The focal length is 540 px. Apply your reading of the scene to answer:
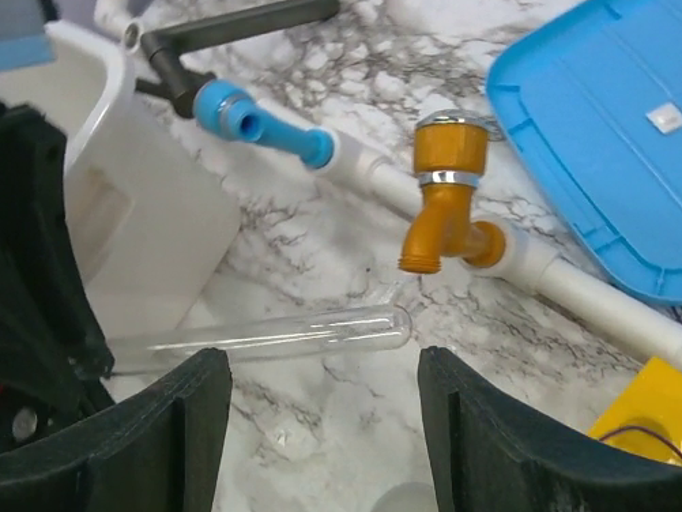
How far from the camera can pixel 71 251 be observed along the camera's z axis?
0.25 metres

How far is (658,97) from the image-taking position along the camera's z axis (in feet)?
1.21

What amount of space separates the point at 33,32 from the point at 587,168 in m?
0.33

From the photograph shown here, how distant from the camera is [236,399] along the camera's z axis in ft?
1.35

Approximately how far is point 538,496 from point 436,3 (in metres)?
0.51

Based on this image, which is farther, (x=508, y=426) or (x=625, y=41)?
(x=625, y=41)

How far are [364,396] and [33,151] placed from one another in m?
0.25

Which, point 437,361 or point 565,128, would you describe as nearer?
point 437,361

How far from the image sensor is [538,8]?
44.9 centimetres

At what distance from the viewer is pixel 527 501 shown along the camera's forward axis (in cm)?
6.1

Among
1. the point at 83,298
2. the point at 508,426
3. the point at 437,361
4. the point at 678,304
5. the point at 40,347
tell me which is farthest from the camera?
the point at 678,304

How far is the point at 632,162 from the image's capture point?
0.36 metres

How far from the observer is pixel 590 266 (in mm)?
348

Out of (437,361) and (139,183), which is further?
(139,183)

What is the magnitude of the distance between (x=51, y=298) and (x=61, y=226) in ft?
0.11

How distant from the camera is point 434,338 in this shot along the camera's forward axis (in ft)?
1.21

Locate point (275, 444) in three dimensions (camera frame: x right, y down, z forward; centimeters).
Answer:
(-4.8, 13.8, 38.4)

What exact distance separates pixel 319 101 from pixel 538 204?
22.9 centimetres

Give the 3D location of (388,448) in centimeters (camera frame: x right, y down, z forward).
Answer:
(3.2, 13.0, 35.2)

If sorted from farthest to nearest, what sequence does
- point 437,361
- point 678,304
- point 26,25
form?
point 678,304, point 26,25, point 437,361

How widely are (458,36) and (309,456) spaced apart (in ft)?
1.21

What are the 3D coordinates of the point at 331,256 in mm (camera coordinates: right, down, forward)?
(-8, 1, 431)

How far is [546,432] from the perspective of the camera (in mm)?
82
